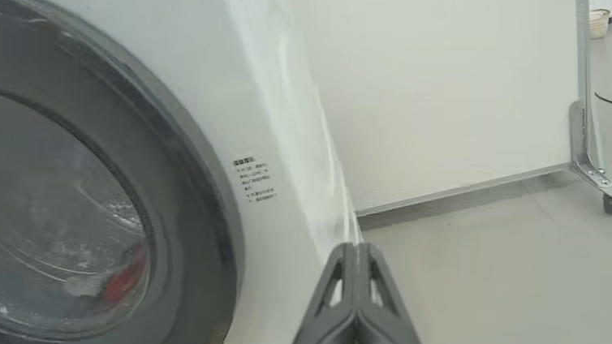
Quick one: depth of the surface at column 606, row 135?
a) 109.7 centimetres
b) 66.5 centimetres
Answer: a)
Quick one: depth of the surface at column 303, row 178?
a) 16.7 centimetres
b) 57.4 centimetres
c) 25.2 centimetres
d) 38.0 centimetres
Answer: d)
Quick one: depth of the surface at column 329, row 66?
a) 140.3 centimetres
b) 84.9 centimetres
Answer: b)
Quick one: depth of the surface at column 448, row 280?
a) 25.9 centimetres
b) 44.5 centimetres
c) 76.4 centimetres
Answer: c)
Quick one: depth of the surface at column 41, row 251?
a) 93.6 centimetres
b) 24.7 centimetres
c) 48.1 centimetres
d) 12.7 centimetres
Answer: c)
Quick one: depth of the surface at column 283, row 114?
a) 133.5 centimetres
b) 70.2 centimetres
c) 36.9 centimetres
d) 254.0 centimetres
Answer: c)
